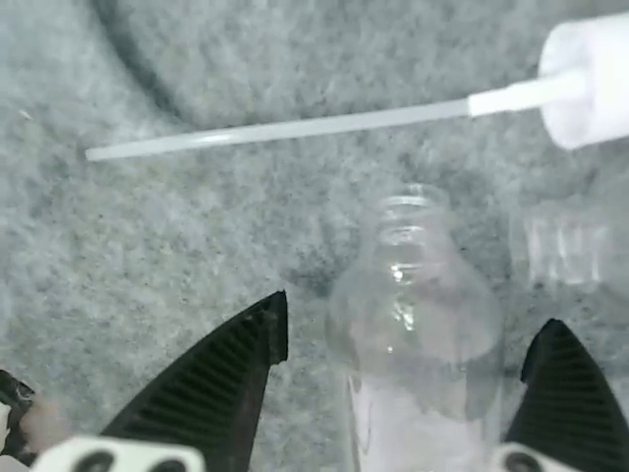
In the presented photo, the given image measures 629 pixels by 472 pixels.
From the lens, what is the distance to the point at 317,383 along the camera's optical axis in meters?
0.139

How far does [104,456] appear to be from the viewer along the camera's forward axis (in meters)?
0.071

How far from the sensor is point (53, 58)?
0.102 m

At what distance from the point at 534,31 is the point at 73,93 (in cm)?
10.5

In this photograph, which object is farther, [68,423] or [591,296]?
[68,423]

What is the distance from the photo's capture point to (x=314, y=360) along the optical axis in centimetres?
13.5

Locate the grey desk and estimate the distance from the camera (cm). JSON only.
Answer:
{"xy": [148, 276], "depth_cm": 12.6}

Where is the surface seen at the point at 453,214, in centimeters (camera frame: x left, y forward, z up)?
(-3.3, 11.3, 0.5)

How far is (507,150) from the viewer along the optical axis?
10.6 cm

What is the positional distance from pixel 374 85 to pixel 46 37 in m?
0.075

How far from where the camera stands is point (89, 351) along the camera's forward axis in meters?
0.139

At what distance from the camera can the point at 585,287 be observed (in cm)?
12.0

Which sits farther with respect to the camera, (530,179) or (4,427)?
(4,427)

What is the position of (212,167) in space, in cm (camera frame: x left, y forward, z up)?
(2.8, 11.0, 1.7)

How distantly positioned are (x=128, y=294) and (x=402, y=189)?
8.3cm

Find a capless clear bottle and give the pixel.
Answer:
(413, 315)

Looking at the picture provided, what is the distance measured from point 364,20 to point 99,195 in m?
0.078

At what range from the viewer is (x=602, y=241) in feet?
0.375

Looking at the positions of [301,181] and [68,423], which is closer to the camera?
[301,181]
